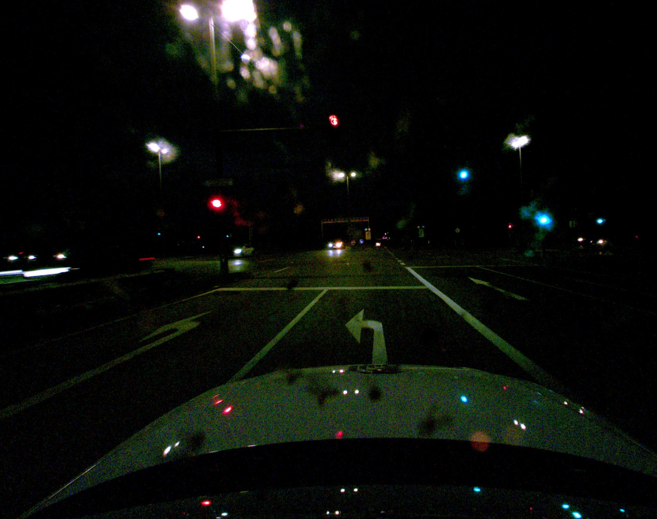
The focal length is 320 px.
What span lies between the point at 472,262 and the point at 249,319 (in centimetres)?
1684

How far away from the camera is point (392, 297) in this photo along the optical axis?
866 cm

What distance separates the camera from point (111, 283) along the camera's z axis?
29.5 ft

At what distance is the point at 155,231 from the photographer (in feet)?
116

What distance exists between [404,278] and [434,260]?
1124 centimetres

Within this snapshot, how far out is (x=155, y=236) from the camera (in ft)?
117

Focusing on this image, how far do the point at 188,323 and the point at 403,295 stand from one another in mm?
5263

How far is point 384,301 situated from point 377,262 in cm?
1405

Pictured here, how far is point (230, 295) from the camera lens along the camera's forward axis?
10.2 meters

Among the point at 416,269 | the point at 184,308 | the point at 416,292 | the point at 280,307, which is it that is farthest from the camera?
the point at 416,269

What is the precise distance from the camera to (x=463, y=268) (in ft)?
52.4

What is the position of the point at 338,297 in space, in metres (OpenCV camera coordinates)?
(0.30, 1.03, 9.02)

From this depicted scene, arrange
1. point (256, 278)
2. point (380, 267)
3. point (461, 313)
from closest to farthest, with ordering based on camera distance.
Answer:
point (461, 313) < point (256, 278) < point (380, 267)

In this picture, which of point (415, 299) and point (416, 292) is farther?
point (416, 292)

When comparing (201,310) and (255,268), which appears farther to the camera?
(255,268)

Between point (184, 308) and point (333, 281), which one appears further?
point (333, 281)

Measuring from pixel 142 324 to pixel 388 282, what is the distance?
296 inches

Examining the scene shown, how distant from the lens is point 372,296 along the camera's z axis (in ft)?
29.2

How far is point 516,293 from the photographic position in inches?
329

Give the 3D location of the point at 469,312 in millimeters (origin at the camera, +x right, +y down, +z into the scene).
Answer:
(2905, 1092, 6443)

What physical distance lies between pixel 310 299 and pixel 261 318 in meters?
2.13

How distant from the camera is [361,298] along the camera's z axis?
8678 millimetres

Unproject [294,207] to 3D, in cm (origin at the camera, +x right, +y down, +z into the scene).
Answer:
(-489, -769, 4938)
